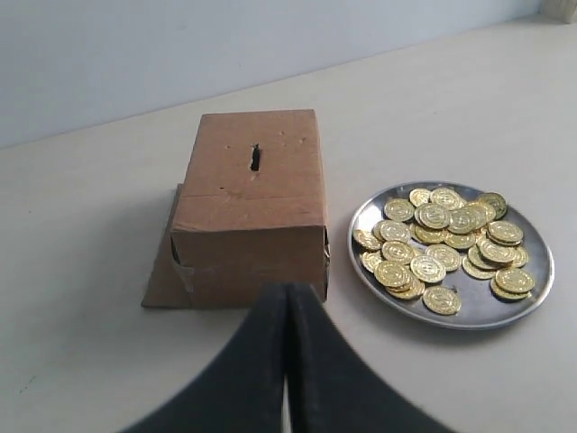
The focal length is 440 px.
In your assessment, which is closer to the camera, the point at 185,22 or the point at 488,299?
the point at 488,299

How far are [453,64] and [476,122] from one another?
183 mm

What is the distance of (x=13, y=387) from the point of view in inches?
15.45

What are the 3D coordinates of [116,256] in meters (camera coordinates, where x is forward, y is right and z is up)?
(0.499, -0.190, -0.067)

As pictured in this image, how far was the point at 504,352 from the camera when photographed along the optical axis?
0.384 m

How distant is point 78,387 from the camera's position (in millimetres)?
388

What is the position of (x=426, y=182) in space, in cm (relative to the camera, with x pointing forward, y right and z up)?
(53.2, 16.8, 1.7)

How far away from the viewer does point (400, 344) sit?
15.58 inches

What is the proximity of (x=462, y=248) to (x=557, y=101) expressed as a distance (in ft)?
1.172

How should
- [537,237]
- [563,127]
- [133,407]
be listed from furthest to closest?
[563,127]
[537,237]
[133,407]

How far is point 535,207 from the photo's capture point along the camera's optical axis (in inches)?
20.05

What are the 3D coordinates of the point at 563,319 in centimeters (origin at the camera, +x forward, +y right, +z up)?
(40.2, 24.9, -11.0)

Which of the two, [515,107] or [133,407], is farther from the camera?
[515,107]

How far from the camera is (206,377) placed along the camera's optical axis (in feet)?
0.239

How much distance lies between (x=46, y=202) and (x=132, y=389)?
309 millimetres

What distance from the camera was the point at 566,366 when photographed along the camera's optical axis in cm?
37.1

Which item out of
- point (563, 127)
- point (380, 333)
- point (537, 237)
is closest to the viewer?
point (380, 333)

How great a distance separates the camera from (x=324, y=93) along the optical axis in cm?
74.1

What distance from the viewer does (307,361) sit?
79 millimetres

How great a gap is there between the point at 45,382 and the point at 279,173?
27.7cm

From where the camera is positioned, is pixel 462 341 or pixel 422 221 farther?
pixel 422 221

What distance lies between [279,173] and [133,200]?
0.240m

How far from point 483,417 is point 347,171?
0.320m
